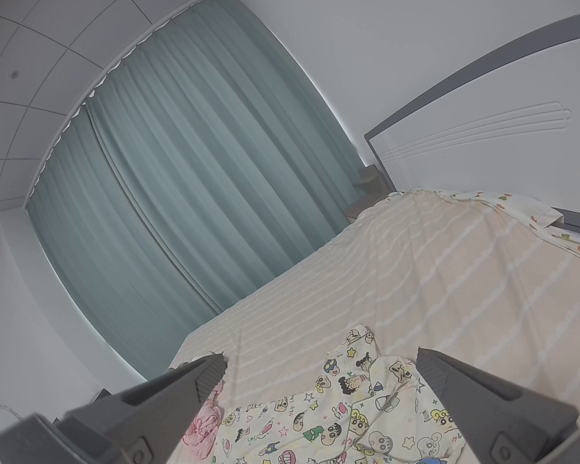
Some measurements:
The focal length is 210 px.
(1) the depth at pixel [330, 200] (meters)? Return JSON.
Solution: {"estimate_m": 1.631}
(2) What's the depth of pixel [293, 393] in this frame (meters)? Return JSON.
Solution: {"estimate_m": 0.433}
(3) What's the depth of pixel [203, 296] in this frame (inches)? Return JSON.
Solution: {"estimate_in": 66.4}
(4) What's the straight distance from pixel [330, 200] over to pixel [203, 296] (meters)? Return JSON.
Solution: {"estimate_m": 1.356}
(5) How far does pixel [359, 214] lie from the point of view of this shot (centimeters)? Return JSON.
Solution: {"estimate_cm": 144.5}
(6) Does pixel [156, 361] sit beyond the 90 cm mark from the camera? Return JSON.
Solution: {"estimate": true}
